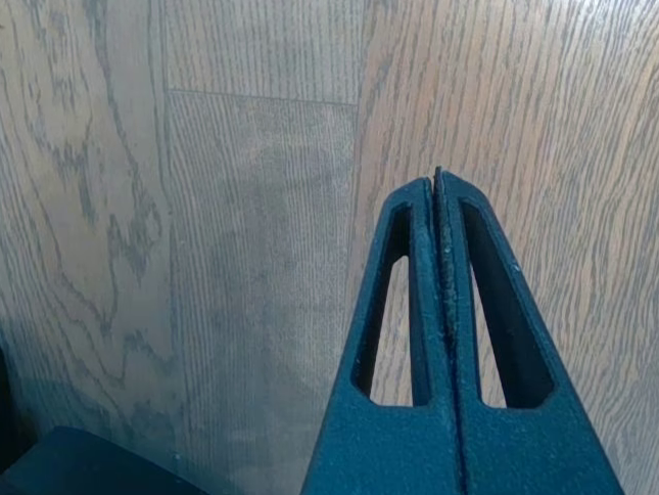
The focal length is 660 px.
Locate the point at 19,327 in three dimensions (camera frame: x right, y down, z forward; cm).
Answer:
(-23.6, 6.0, 52.0)

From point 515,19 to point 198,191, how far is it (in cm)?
23.8

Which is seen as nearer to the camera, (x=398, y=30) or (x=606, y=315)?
(x=398, y=30)

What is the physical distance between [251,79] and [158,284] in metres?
0.169

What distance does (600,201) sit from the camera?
43.5cm

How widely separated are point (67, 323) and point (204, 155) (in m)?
0.177

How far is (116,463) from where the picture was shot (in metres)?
0.517

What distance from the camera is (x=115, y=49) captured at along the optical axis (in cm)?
42.6

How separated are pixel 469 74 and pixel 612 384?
263mm

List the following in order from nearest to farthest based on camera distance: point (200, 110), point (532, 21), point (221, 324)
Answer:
point (532, 21) → point (200, 110) → point (221, 324)

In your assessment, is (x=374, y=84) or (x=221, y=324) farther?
(x=221, y=324)

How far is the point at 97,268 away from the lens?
492mm

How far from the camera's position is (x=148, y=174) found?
45.8 centimetres

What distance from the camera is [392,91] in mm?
418

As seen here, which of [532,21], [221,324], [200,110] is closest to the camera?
[532,21]

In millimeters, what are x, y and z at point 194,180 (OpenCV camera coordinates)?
(-92, -47, 457)

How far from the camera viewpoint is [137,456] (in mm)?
546

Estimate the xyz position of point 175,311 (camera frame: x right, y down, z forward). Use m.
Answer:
(-0.115, 0.046, 0.500)

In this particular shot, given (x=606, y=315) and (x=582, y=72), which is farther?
(x=606, y=315)

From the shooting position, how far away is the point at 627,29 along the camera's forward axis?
389 mm

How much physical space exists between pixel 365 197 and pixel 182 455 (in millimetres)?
272

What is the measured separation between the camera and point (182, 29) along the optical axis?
41.6 centimetres

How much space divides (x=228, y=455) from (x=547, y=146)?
35.1cm
